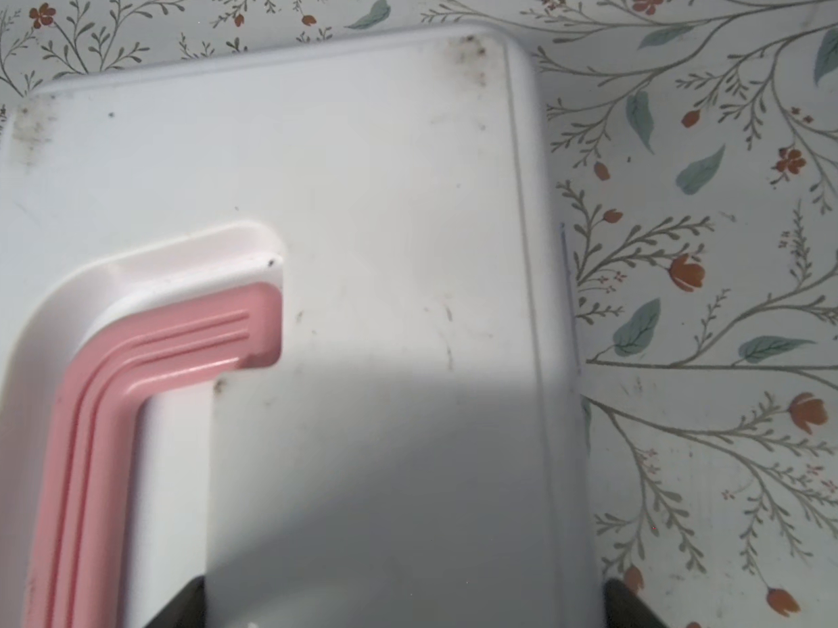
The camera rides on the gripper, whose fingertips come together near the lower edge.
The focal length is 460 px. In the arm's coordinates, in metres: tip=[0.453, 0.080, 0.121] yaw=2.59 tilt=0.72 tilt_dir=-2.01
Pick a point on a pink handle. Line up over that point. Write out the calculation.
Pink handle: at (95, 485)
Spot straight below the gripper: (405, 606)
Error right in the image: about -0.066 m
Error up in the image: about 0.024 m
Image right, in the arm's axes = (cos(yaw), sin(yaw)) = (cos(2.59), sin(2.59)) = (-0.852, 0.524)
Image up, in the arm's axes = (-sin(yaw), cos(yaw)) = (-0.524, -0.852)
Move = error right * image right + error up * image up = -0.066 * (-0.852, 0.524) + 0.024 * (-0.524, -0.852) = (0.044, -0.055) m
Target = tip + move = (0.453, 0.080) + (0.044, -0.055) = (0.497, 0.025) m
Distance to move = sqrt(0.044^2 + (-0.055)^2) = 0.070 m
Lined up already (within 0.02 m)? 0.070 >= 0.02, so no
